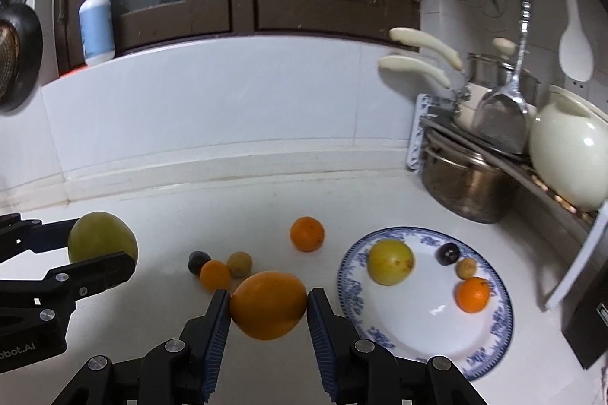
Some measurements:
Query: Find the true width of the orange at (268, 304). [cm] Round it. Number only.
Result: 3
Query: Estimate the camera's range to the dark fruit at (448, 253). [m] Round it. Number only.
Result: 0.27
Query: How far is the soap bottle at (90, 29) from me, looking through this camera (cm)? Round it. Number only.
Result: 27
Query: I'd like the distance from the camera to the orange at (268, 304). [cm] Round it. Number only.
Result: 11
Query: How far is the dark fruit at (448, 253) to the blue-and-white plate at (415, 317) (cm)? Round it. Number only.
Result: 10
